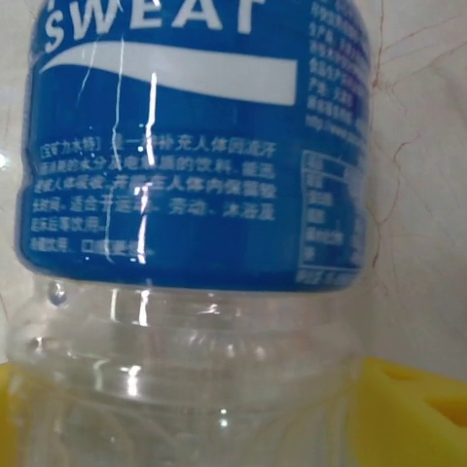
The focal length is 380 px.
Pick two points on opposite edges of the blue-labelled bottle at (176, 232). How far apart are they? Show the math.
Real size ≈ 6.7 cm
Opposite edges: (18, 229), (364, 237)
Size in pixels = sqrt((364 - 18)^2 + (237 - 229)^2) = 346 px
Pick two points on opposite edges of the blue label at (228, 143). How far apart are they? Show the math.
Real size ≈ 6.7 cm
Opposite edges: (24, 138), (366, 147)
Size in pixels = sqrt((366 - 24)^2 + (147 - 138)^2) = 342 px
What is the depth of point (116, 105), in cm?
6.0
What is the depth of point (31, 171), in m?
0.070
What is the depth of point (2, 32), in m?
0.111
